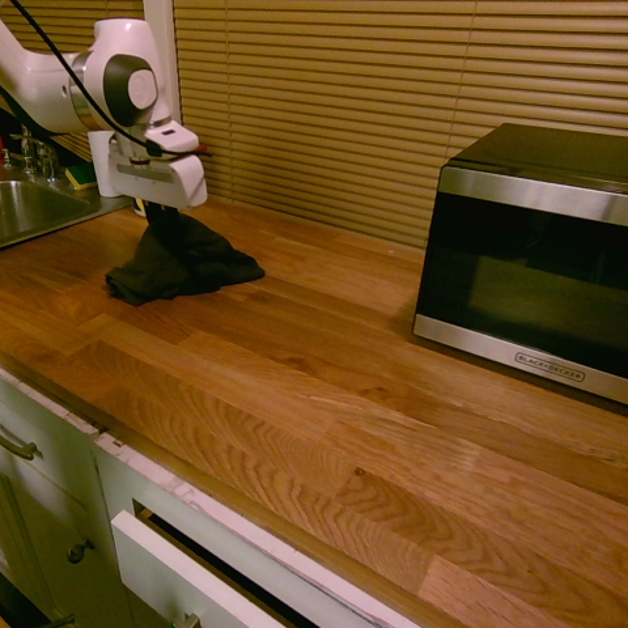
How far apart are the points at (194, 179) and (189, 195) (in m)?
0.024
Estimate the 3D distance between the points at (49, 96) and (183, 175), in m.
0.192
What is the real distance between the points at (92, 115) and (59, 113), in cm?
4.4
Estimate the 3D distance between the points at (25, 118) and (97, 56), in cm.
12.8
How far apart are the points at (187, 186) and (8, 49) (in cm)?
26.4
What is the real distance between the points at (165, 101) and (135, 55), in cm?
9.5
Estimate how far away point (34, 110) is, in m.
0.649
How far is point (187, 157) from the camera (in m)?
0.734
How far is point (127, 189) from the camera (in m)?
0.839
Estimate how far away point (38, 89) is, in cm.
63.5
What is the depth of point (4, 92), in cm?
63.0
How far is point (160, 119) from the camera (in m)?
0.730
